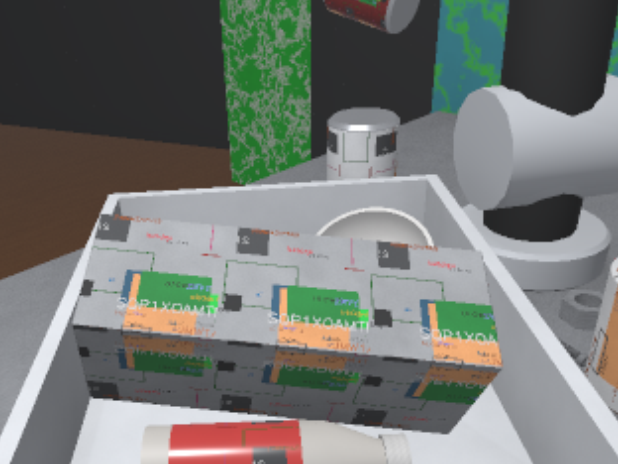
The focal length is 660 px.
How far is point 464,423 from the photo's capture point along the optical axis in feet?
1.41

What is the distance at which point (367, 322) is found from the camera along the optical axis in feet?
1.04

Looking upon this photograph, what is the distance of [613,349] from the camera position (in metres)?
0.43

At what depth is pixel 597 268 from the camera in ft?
1.93

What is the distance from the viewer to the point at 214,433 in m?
0.35

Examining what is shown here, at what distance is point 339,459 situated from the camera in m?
0.34

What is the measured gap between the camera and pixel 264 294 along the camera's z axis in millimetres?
318

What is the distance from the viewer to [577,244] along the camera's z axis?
0.58 metres
